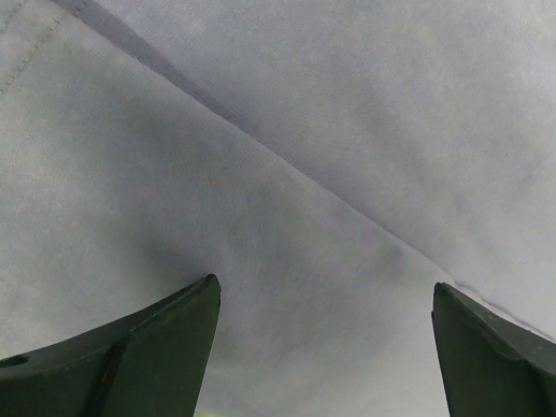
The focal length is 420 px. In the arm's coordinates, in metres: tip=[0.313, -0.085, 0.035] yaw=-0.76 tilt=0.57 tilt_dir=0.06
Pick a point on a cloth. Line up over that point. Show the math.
Cloth: pixel (339, 146)
Going straight down, the gripper lands at: (302, 257)
Gap right in the picture ≈ 0.015 m
Gap up in the picture ≈ 0.043 m
Picture right, in the arm's axes = (cos(yaw), sin(yaw)) = (cos(-0.76), sin(-0.76)) = (0.725, -0.689)
Picture up, in the arm's axes = (-sin(yaw), cos(yaw)) = (0.689, 0.725)
Move = gap right × picture right + gap up × picture up = 0.015 × (0.725, -0.689) + 0.043 × (0.689, 0.725) = (0.041, 0.021) m
New position = tip + move = (0.313, -0.085) + (0.041, 0.021) = (0.354, -0.064) m
Distance to move = √(0.041² + 0.021²) = 0.046 m
Lined up before moving (within 0.02 m)? 0.046 ≥ 0.02, so no
